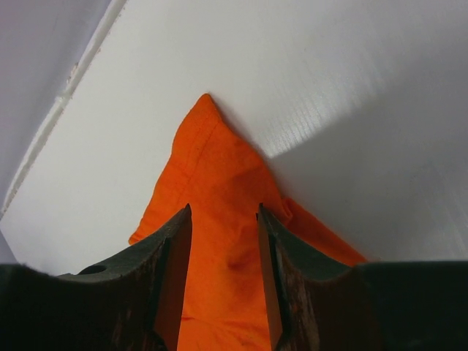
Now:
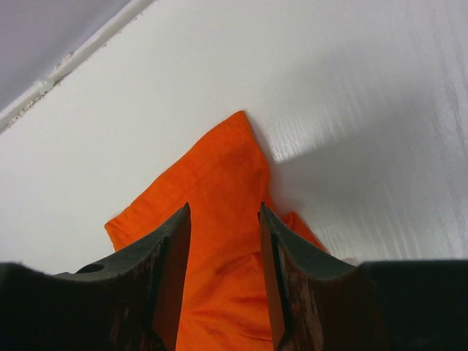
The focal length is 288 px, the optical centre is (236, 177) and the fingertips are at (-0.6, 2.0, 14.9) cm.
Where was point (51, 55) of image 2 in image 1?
[59, 69]
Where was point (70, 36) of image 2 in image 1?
[69, 47]
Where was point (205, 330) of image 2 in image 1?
[239, 341]
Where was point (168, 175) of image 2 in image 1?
[162, 180]
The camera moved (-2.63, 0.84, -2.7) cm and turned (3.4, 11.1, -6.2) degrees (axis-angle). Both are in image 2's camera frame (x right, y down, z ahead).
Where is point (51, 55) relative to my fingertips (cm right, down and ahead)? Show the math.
In image 1: (59, 69)
Lens distortion: small
Corrected for the turn = (59, 69) rotated by (-3.4, -11.1, 6.2) degrees = (-9, 50)
Parallax in x = -9 - 51 = -60 px
Pixels from centre = -9 - 236 = -245 px
Depth = (focal length * move right - pixels from centre * move ahead) / parallax = (288 * (-2.63) - (-245) * (-2.7)) / (-60) = (-757.44 - 661.5) / (-60) = -1418.94 / (-60) = 23.6 cm
Right of the camera ≈ -15.3 cm
Down from the camera ≈ -10.2 cm
Offset = (right, down, depth) - fingertips = (-15.3, -10.2, 23.6) - (-0.6, 2.0, 14.9) = (-14.7, -12.2, 8.7) cm
Between the fingers? no
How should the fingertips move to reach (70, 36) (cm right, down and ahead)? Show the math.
In image 1: (69, 47)
Lens distortion: small
Corrected for the turn = (69, 47) rotated by (-3.4, -11.1, 6.2) degrees = (8, 28)
Parallax in x = 8 - 70 = -62 px
Pixels from centre = 8 - 236 = -228 px
Depth = (focal length * move right - pixels from centre * move ahead) / parallax = (288 * (-2.63) - (-228) * (-2.7)) / (-62) = (-757.44 - 615.6) / (-62) = -1373.04 / (-62) = 22.1 cm
Right of the camera ≈ -12.9 cm
Down from the camera ≈ -11.0 cm
Offset = (right, down, depth) - fingertips = (-12.9, -11.0, 22.1) - (-0.6, 2.0, 14.9) = (-12.3, -13.0, 7.2) cm
Between the fingers? no
